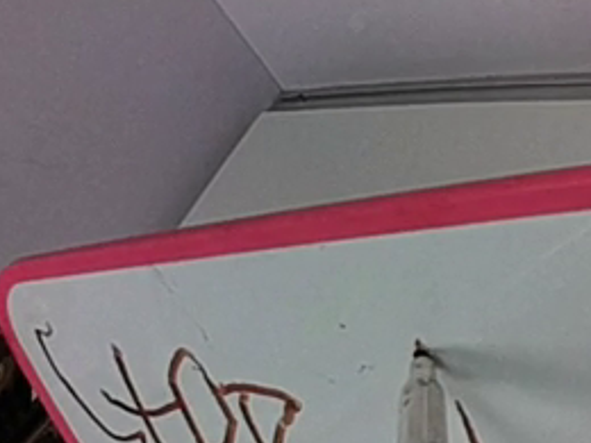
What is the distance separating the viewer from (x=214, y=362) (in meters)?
0.182

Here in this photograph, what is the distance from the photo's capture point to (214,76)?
2.704 ft

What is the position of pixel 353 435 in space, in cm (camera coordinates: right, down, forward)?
(1.2, 4.7, 16.8)

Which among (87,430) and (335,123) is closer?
(87,430)

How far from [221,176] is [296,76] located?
140 millimetres

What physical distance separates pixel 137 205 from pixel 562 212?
0.681 m

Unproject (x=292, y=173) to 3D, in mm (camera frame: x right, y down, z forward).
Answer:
(-3, -44, 720)

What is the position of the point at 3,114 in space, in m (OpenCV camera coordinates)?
(-0.261, -0.095, 0.665)

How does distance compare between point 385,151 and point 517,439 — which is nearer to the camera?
point 517,439

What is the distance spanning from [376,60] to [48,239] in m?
0.352

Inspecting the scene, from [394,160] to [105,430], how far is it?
1.507 feet

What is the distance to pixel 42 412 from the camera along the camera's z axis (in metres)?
0.296

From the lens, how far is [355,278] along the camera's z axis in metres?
0.145

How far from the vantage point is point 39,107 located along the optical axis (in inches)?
27.15

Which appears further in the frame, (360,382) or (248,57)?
(248,57)

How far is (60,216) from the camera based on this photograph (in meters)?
0.709

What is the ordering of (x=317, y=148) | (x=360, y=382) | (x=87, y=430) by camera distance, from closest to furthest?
(x=360, y=382) → (x=87, y=430) → (x=317, y=148)

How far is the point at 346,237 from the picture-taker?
0.464ft

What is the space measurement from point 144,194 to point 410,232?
661 mm

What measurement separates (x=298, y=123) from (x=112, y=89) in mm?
187

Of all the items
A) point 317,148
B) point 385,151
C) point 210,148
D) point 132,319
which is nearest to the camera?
point 132,319

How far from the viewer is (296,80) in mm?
850

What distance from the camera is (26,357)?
0.771 feet
